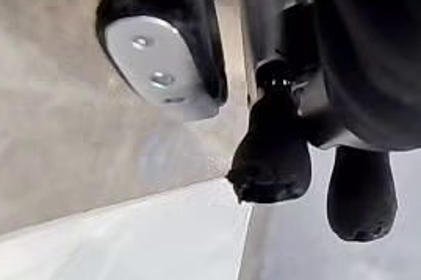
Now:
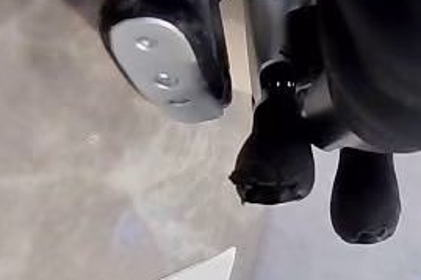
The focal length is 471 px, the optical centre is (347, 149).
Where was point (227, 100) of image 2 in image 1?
on the gripper
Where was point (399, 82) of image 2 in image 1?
on the gripper
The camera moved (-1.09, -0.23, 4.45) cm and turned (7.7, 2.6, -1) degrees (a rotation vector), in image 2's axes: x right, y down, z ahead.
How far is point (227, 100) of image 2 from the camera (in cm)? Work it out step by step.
Same point in image 1: it moves with the camera, so can't triangulate
Depth ~ 12.3 cm
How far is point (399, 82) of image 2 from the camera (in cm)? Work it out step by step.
Same point in image 1: it moves with the camera, so can't triangulate
Depth ~ 6.1 cm
